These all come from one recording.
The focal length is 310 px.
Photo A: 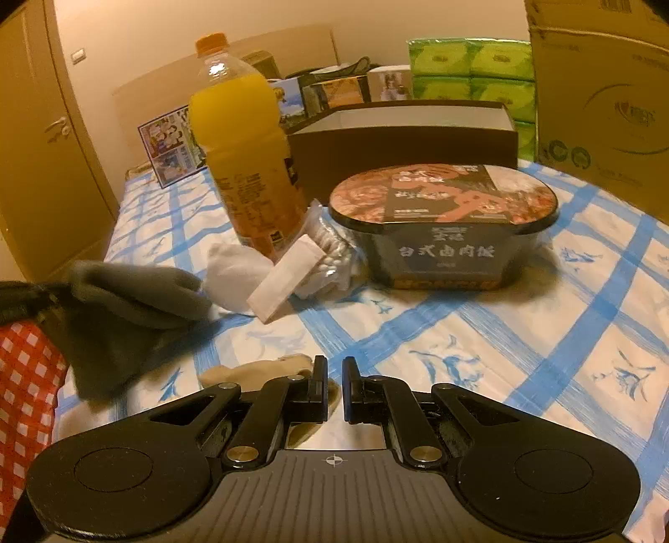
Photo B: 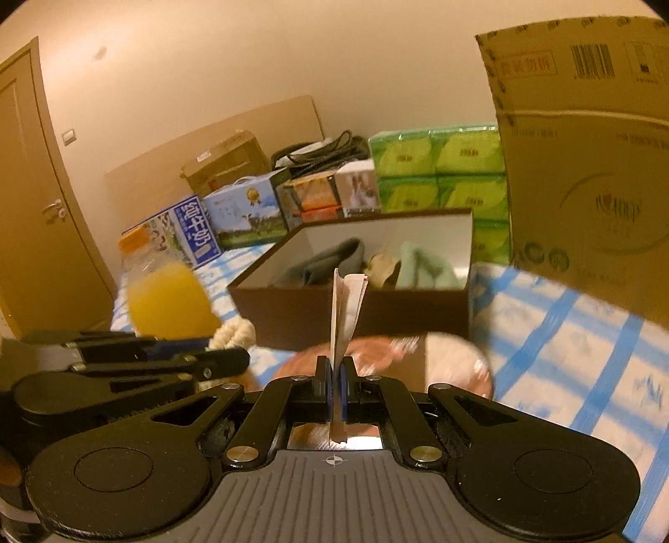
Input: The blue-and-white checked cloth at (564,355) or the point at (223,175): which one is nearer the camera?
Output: The blue-and-white checked cloth at (564,355).
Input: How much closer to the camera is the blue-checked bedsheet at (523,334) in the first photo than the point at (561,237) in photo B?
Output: 15.2 cm.
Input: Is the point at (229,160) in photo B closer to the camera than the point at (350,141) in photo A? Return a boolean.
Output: False
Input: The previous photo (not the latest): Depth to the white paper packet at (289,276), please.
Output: 28.4 cm.
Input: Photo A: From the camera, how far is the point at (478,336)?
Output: 23.0 cm.
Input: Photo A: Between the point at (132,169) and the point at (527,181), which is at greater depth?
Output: The point at (132,169).
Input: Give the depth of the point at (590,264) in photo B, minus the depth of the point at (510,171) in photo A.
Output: 7.2 cm.
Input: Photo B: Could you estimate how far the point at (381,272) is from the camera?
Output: 49.6 cm.
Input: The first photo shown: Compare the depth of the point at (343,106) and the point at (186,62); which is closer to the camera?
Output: The point at (343,106).
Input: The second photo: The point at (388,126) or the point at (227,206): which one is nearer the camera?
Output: The point at (227,206).
